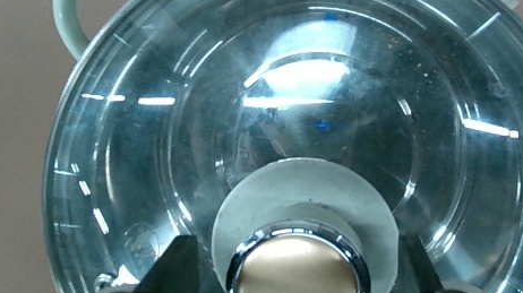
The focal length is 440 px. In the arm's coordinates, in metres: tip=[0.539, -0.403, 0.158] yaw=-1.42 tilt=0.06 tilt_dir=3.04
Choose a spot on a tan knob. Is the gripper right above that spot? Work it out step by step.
Tan knob: at (297, 287)
Going straight down, the gripper lands at: (297, 252)
Gap right in the image ~ 0.002 m
Gap up in the image ~ 0.004 m
Image right, in the arm's axes = (cos(yaw), sin(yaw)) = (cos(-1.42), sin(-1.42)) = (0.150, -0.989)
Image up, in the arm's axes = (-sin(yaw), cos(yaw)) = (0.989, 0.150)
Move = gap right * image right + gap up * image up = 0.002 * (0.150, -0.989) + 0.004 * (0.989, 0.150) = (0.004, -0.001) m
Goal = tip + move = (0.539, -0.403) + (0.004, -0.001) = (0.543, -0.404) m
Distance to move = sqrt(0.004**2 + (-0.001)**2) = 0.004 m
Lined up (within 0.02 m)? 0.004 < 0.02, so yes
